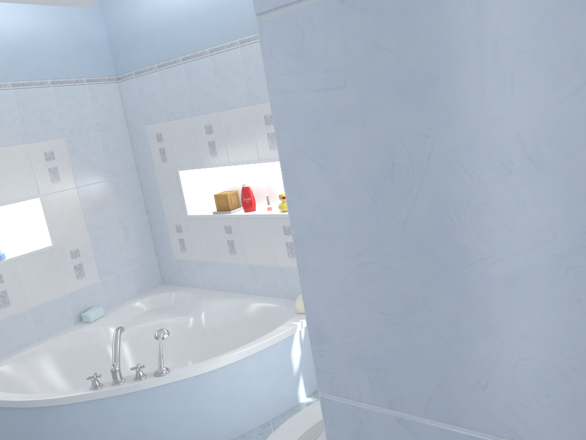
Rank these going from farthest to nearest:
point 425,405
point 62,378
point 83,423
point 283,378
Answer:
point 62,378, point 283,378, point 83,423, point 425,405

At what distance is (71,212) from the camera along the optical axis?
11.2 feet

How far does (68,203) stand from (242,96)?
1.41 m

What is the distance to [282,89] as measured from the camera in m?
0.41

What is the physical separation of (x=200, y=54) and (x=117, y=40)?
83cm

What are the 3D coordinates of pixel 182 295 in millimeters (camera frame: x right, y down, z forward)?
(-814, 553, 3729)

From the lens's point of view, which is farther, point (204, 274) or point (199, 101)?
point (204, 274)

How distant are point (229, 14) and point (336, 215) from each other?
9.18ft

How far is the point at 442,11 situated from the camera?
318mm

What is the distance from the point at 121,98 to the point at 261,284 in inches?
67.4

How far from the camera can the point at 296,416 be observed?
1285 millimetres

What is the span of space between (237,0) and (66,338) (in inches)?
91.8

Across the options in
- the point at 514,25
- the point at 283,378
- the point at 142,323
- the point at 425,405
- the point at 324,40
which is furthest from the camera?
the point at 142,323

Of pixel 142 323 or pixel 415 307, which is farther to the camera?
pixel 142 323

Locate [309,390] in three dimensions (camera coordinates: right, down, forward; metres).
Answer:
(0.09, 0.98, 2.92)

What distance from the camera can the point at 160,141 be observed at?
3.57 meters

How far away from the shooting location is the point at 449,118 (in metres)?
0.33

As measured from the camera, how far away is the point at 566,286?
0.32m

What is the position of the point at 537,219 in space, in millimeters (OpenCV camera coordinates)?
(152, -1, 316)

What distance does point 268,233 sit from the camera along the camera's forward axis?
318 cm

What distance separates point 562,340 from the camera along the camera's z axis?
1.07 ft

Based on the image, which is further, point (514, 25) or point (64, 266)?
point (64, 266)

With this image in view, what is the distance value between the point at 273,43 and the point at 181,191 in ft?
10.7
